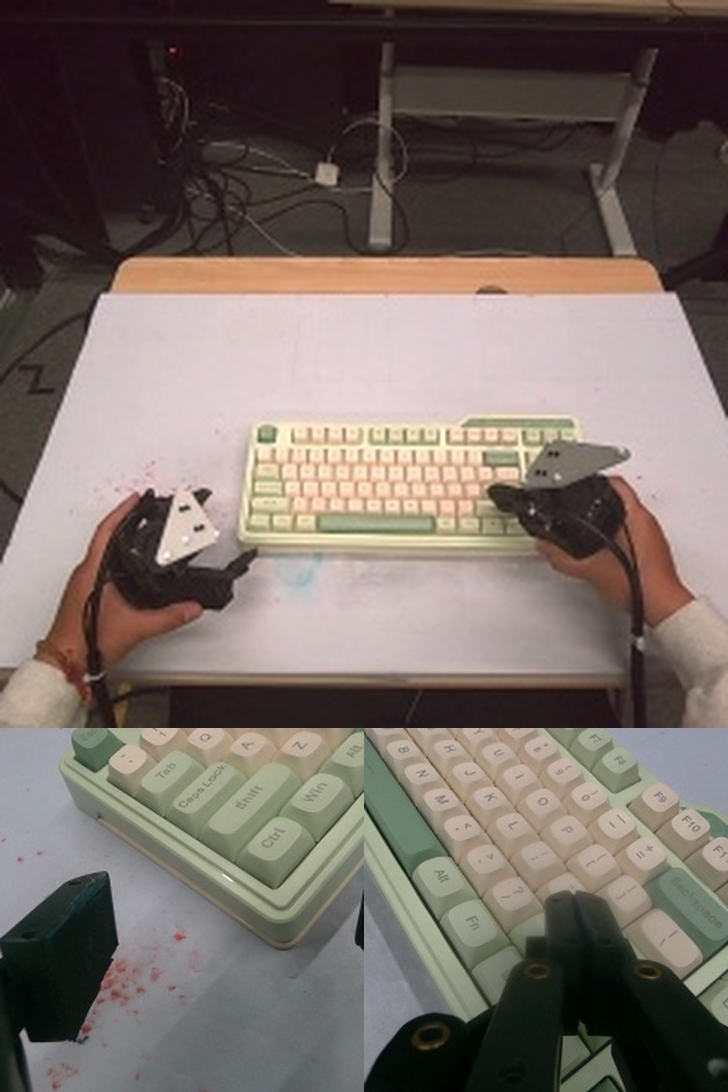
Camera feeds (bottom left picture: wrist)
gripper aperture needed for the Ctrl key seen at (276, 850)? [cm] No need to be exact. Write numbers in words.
two centimetres

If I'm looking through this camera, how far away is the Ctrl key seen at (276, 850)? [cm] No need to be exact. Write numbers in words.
eleven centimetres

